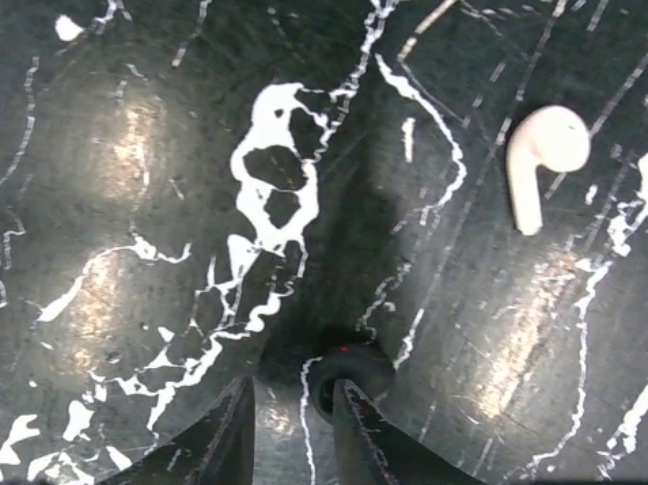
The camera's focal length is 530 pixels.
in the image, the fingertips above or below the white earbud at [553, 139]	Below.
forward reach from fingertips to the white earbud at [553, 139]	0.03 m.
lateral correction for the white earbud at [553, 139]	Right.
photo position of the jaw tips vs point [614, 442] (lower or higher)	Higher.
